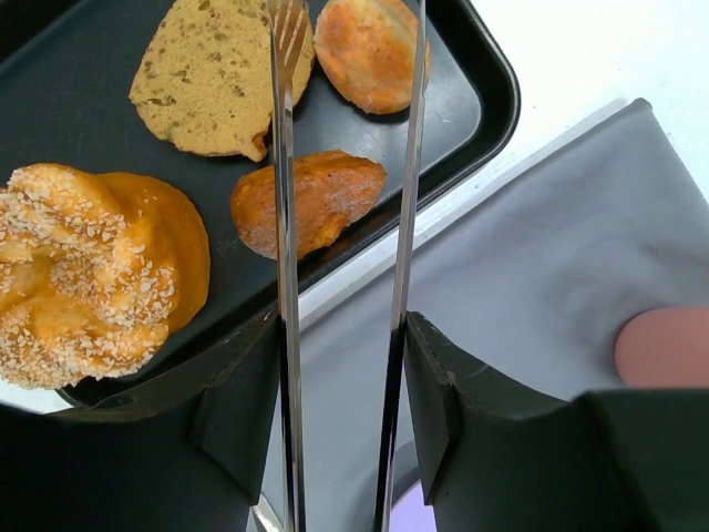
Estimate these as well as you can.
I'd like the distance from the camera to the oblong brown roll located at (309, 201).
25.7 cm.

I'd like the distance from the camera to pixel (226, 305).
28.8 cm.

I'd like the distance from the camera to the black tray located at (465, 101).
26.8 cm.

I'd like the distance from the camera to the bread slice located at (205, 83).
24.7 cm.

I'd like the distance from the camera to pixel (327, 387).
28.7 cm.

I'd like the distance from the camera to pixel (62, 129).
27.5 cm.

